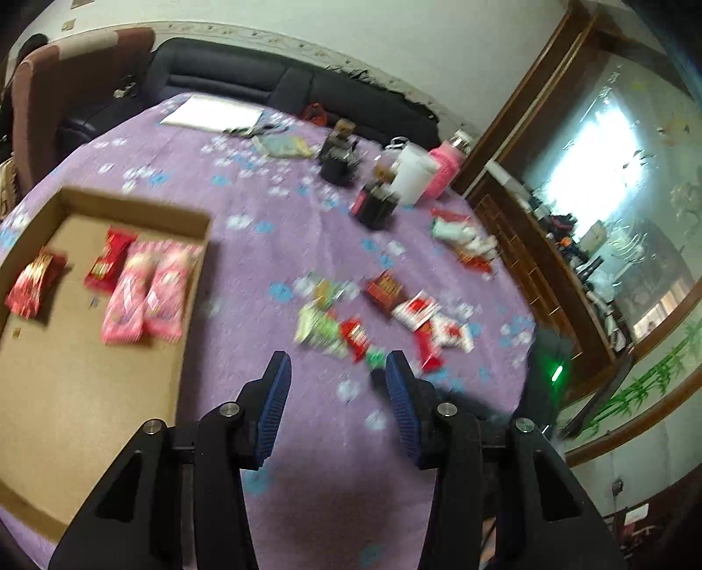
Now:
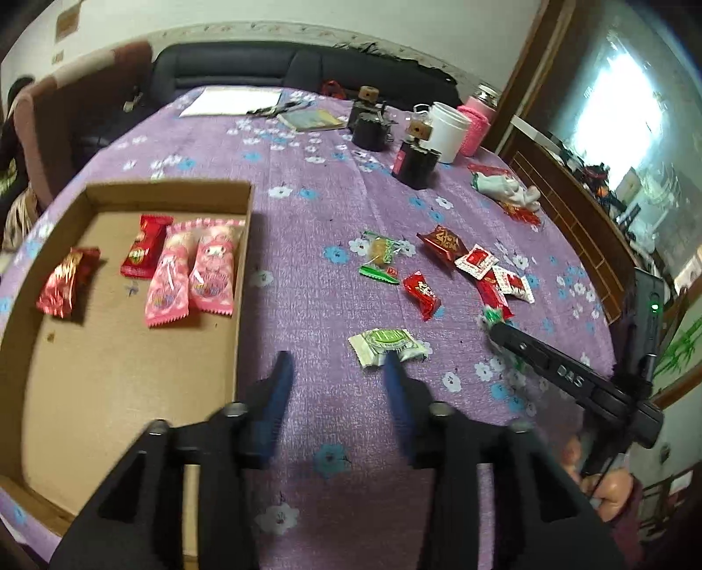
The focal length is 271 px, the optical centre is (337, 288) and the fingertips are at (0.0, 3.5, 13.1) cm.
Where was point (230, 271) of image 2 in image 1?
[181, 299]
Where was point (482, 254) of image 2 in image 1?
[425, 302]
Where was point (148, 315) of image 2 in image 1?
[105, 331]
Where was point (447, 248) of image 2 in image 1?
[388, 296]
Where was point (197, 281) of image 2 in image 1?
[152, 304]
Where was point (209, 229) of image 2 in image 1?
[168, 254]
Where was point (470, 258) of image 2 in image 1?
[412, 305]
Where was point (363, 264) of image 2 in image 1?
[306, 303]
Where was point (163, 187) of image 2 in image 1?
[131, 205]
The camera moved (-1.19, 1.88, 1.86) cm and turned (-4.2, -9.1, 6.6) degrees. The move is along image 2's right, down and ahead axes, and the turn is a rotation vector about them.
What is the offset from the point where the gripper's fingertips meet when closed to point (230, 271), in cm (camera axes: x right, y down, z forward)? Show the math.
Same point in image 1: (181, 299)
Lens distortion: too large to triangulate
Depth: about 18.9 cm
Right of the camera: about -7.9 cm
Down from the camera: about -1.2 cm
Offset = (right, down, depth) - fingertips = (-7.9, -1.2, 18.9) - (0.0, 3.5, 13.1) = (-7.9, -4.7, 5.8) cm
Would the fingertips close on that exact spot? no
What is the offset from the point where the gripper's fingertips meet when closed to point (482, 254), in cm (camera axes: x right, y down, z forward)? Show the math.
Same point in image 1: (425, 302)
Lens distortion: too large to triangulate
Depth: about 28.2 cm
Right of the camera: about 16.8 cm
Down from the camera: about -3.9 cm
Offset = (right, down, depth) - fingertips = (16.8, -3.9, 28.2) - (0.0, 3.5, 13.1) = (16.8, -7.4, 15.1) cm
Would the fingertips close on that exact spot? no
